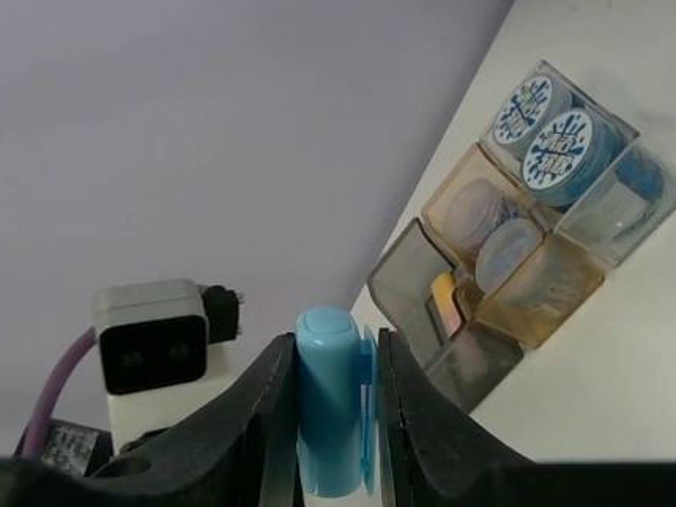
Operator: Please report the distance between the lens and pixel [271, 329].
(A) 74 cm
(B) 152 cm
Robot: A
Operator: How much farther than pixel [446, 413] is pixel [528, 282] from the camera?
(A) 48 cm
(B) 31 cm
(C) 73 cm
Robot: B
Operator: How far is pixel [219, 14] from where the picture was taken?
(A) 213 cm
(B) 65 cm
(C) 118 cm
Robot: B
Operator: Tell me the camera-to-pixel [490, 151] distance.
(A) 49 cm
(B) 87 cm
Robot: A
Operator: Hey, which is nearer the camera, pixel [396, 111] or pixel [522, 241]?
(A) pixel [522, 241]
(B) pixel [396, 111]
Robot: A
